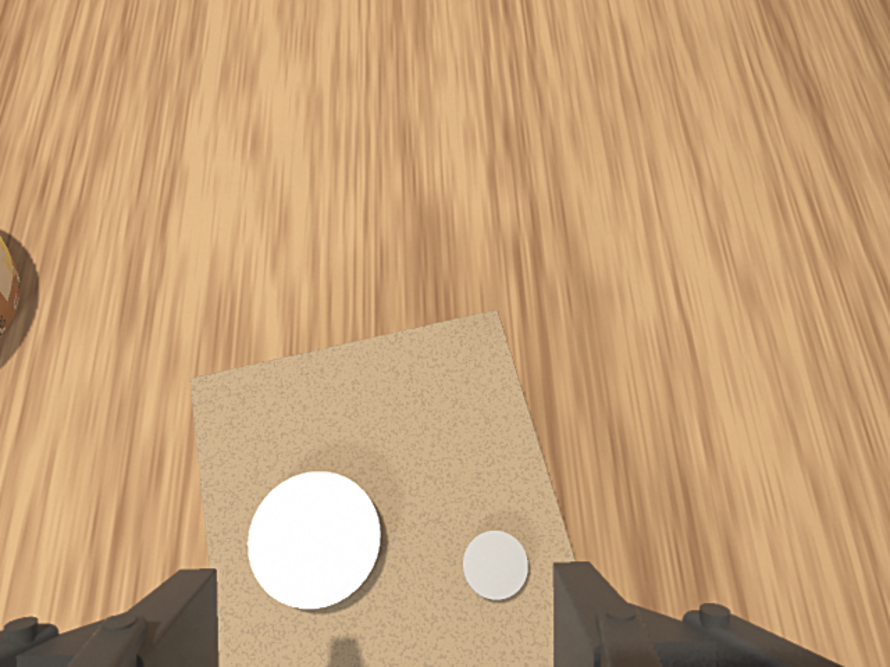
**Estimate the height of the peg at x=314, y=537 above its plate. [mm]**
10

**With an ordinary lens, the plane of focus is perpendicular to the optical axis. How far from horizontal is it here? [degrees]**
23

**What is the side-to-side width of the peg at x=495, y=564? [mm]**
21

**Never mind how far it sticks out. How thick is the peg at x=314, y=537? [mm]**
42

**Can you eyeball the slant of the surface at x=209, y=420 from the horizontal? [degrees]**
0

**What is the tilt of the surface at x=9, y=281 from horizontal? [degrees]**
76

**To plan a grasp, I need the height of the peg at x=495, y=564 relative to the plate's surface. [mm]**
6

